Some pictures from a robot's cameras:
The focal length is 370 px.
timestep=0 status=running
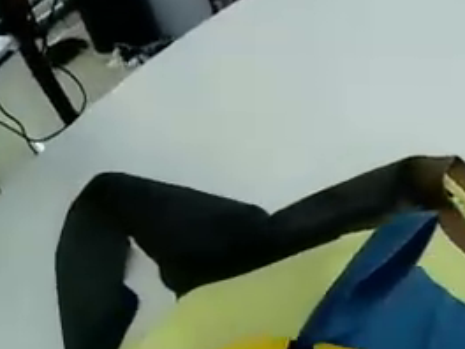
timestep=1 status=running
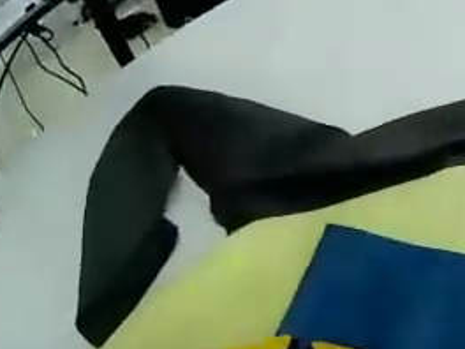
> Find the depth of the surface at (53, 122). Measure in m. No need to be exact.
From the viewpoint of this photo, the surface at (53, 122) is 0.41 m away.
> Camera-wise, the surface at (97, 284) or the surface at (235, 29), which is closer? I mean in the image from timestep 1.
Between the surface at (97, 284) and the surface at (235, 29), the one closer to the camera is the surface at (97, 284).
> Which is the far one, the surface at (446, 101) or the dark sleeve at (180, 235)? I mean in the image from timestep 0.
Of the surface at (446, 101) and the dark sleeve at (180, 235), the one sitting further away is the surface at (446, 101).
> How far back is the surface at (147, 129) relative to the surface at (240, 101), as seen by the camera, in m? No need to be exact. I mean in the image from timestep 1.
From the viewpoint, the surface at (147, 129) is farther than the surface at (240, 101) by approximately 0.04 m.
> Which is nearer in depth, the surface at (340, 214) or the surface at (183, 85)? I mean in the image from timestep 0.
When the surface at (340, 214) and the surface at (183, 85) are compared by distance to the camera, the closer is the surface at (340, 214).
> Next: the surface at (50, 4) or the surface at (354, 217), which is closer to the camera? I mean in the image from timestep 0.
In the depth comparison of the surface at (50, 4) and the surface at (354, 217), the closer one is the surface at (354, 217).
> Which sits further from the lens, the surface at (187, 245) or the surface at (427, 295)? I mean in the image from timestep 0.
Of the pair the surface at (427, 295) and the surface at (187, 245), the one farther out is the surface at (187, 245).
